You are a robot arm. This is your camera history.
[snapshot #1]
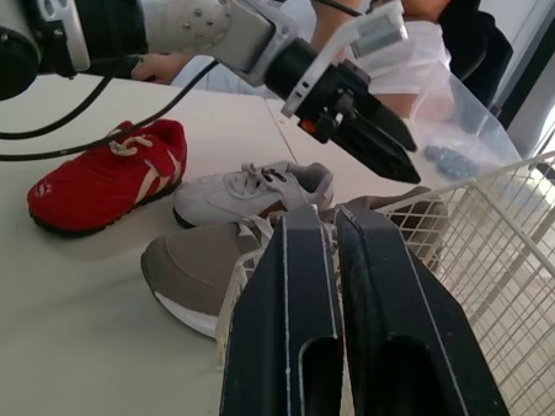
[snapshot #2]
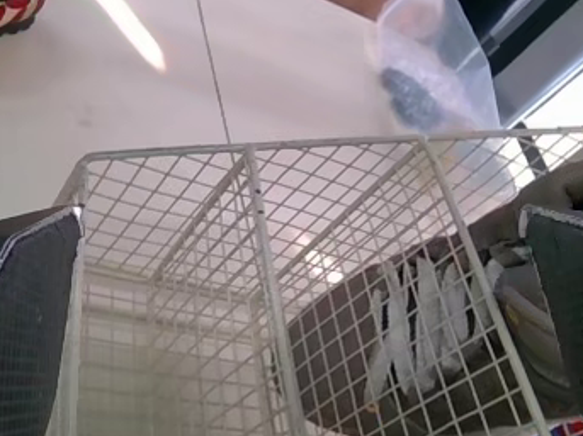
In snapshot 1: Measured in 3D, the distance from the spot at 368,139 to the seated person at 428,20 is 620 mm.
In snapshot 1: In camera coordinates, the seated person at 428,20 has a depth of 867 mm.
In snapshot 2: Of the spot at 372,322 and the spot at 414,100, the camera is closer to the spot at 372,322.
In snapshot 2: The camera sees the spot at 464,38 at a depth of 696 mm.
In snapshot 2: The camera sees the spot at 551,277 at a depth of 96 mm.
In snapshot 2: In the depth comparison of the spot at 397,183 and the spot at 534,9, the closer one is the spot at 397,183.
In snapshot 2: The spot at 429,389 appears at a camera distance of 273 mm.
